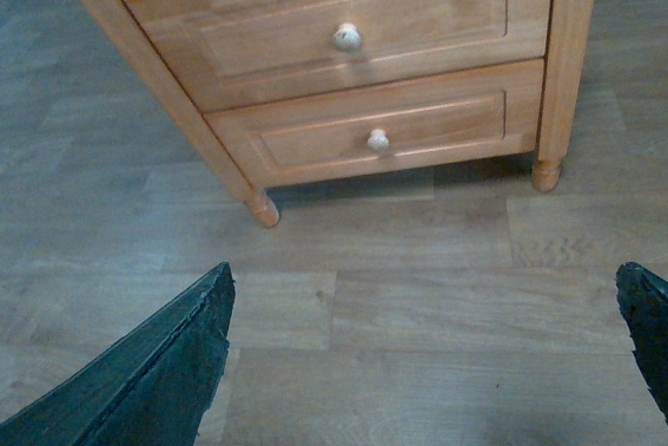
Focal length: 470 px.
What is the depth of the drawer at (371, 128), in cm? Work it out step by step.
Physical size ≈ 36.6 cm
Edge pixels: (227, 149), (539, 104)
Size in the image = √((539 − 227)² + (149 − 104)²) = 315 px
Distance from the camera = focal length × physical size ÷ size in the image = 470 × 36.6 ÷ 315 = 54.6 cm
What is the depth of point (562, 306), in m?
0.566
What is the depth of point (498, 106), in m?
0.518
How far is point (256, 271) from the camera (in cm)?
68.1
